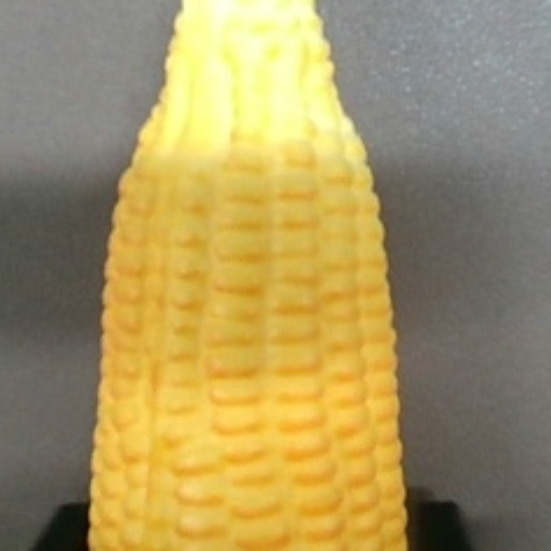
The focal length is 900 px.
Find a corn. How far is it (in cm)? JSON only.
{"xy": [249, 496], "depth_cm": 12.0}
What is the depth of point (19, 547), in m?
0.155
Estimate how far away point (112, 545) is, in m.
0.127
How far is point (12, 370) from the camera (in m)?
0.151
